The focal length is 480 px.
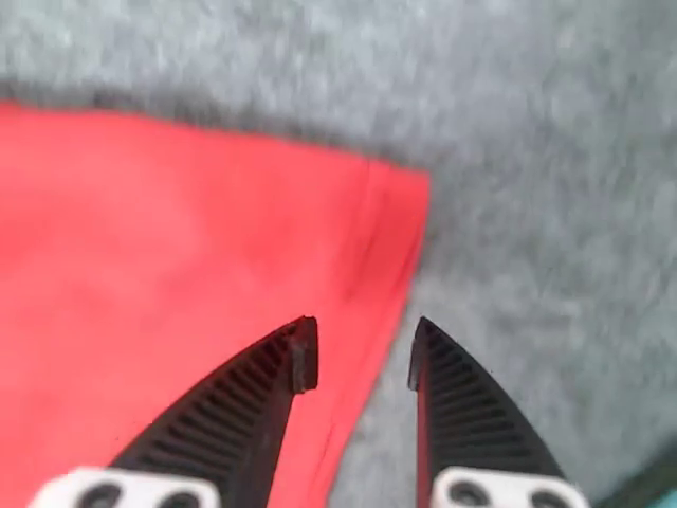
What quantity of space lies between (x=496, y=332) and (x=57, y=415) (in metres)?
0.152

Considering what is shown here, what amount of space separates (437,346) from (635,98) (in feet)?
0.286

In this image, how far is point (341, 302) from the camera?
151 mm

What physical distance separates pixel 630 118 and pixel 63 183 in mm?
160

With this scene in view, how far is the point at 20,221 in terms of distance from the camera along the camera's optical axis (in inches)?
5.49

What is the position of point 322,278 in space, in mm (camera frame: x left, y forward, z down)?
(8, 148, 8)

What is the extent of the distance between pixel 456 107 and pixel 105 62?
0.095 meters

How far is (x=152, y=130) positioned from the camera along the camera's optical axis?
0.132 m

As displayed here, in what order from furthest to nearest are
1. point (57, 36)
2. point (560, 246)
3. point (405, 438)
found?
point (405, 438)
point (560, 246)
point (57, 36)

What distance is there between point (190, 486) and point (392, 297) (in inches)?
3.53

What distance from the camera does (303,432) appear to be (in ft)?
0.552

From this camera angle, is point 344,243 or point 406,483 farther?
point 406,483

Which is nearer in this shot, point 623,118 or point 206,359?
point 623,118

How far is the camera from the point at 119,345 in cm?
15.5

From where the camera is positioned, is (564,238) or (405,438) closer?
(564,238)

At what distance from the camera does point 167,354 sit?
15.7 centimetres

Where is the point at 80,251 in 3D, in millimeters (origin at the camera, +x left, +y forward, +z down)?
(81, 144, -1)

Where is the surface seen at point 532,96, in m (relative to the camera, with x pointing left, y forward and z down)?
(-0.050, 0.131, -0.043)

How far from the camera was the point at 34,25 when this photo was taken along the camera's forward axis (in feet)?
0.405

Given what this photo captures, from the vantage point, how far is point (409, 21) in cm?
12.4

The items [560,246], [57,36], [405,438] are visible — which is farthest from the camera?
[405,438]

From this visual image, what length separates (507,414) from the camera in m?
0.094

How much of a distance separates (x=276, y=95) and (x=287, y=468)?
12.8 cm
